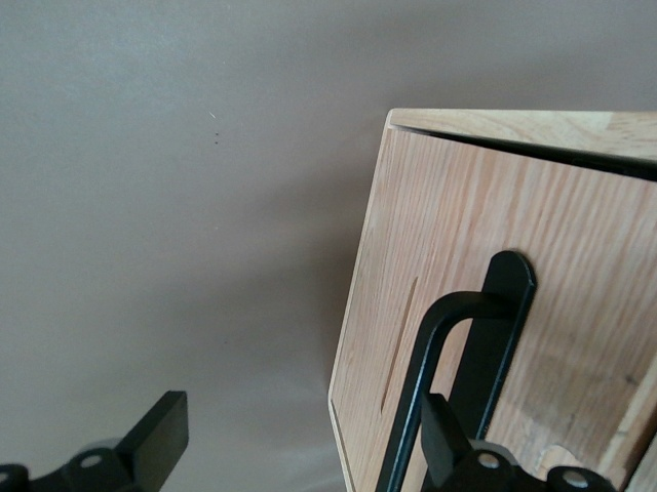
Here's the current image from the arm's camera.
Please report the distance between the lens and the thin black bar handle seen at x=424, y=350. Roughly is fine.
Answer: 16 centimeters
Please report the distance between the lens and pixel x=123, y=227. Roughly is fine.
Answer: 37 centimeters
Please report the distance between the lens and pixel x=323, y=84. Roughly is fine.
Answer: 36 centimeters
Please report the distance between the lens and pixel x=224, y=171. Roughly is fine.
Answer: 37 centimeters
